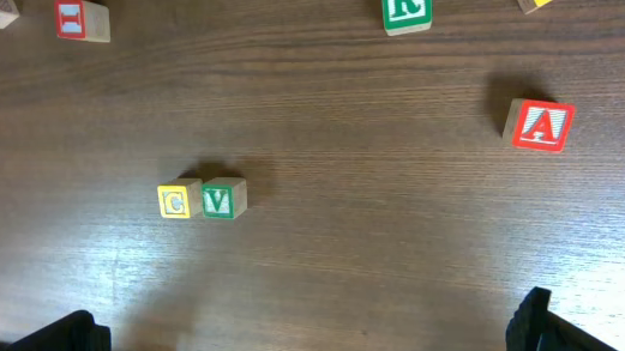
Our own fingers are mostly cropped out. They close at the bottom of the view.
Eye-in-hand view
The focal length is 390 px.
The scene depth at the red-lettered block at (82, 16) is 327 mm.
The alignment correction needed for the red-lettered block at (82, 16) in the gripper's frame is 176 mm left and 72 mm up.
